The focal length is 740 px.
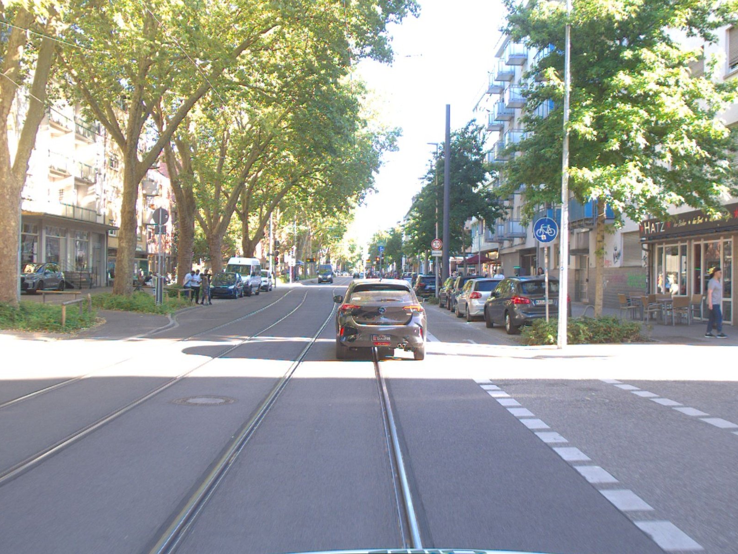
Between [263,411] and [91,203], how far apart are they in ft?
178

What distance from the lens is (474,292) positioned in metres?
26.4

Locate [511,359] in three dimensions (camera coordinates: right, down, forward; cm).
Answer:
(270, 149, 1406)

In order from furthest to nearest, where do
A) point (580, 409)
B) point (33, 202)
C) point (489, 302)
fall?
point (33, 202) → point (489, 302) → point (580, 409)

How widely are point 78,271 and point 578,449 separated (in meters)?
54.6

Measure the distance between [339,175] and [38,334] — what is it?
1825 inches

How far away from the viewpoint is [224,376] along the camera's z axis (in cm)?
1150

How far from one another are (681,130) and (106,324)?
1722 cm

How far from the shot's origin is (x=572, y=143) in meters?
17.2

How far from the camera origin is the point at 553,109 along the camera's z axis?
682 inches

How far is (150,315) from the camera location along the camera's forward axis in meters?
26.3

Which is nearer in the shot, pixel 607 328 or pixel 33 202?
pixel 607 328

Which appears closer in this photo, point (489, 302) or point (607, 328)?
point (607, 328)

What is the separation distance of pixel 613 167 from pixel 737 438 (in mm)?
10066

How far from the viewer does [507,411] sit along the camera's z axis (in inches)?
338

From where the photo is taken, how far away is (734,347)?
15.9 metres

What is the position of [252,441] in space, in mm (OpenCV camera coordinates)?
(-1096, 1480, 7071)

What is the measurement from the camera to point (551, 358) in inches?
571

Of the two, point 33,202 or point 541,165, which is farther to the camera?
point 33,202

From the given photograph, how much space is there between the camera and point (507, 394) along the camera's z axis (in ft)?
32.1

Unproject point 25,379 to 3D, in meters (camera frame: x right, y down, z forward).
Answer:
(-5.15, 1.46, 11.33)

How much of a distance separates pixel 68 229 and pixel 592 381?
163 feet

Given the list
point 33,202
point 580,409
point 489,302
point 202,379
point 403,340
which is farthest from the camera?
point 33,202
